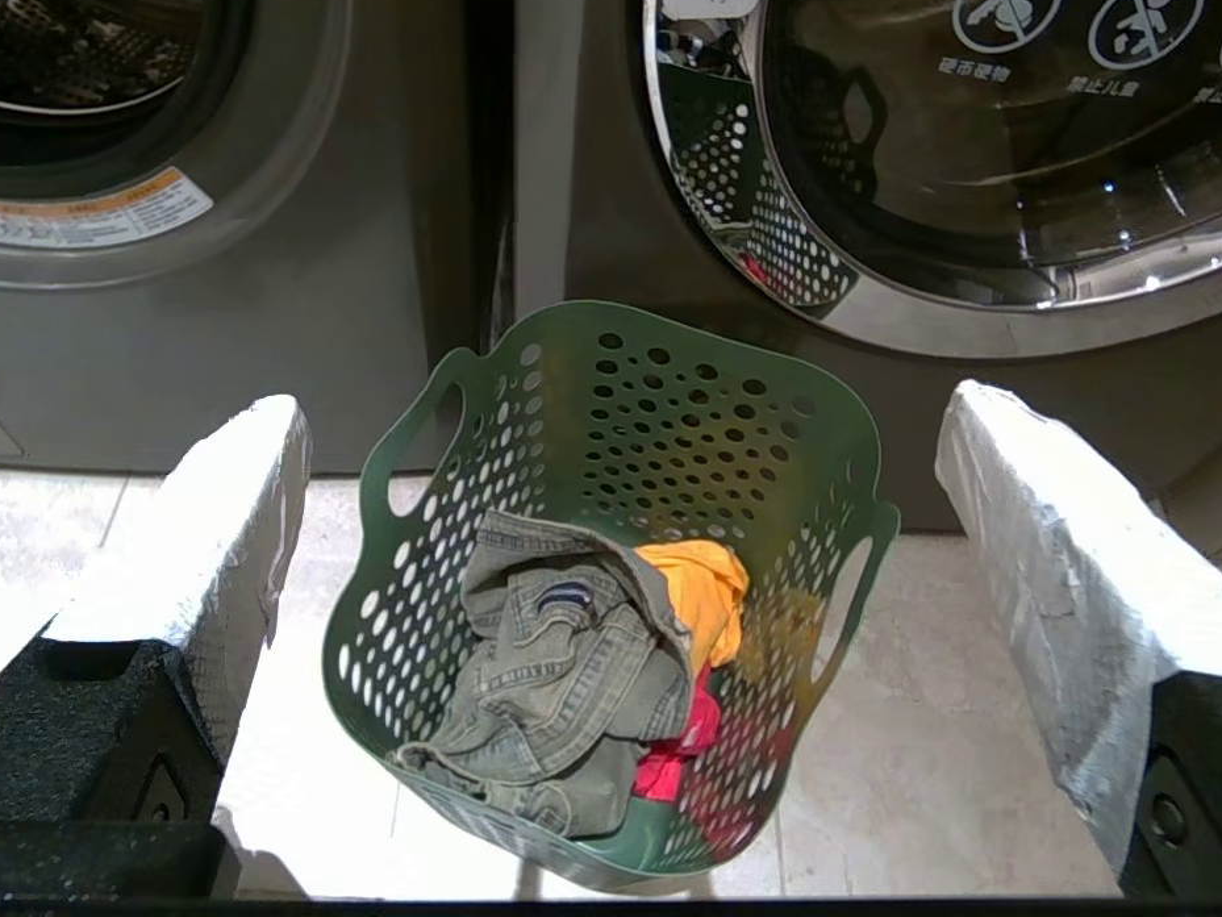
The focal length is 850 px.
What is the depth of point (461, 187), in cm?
64.0
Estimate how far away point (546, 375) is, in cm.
70.6
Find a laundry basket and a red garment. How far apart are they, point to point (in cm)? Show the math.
Laundry basket: pixel (655, 434), depth ≈ 75.8 cm
Red garment: pixel (662, 763), depth ≈ 73.4 cm
Difference in the image plane ≈ 28.6 cm
Depth difference = 75.8 − 73.4 = 2.4 cm
Straight-line distance = √(difference in the image plane² + depth difference²) = √(28.6² + 2.4²) = 28.7 cm
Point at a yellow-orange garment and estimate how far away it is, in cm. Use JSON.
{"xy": [703, 570], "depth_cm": 75.9}
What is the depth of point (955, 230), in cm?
60.0
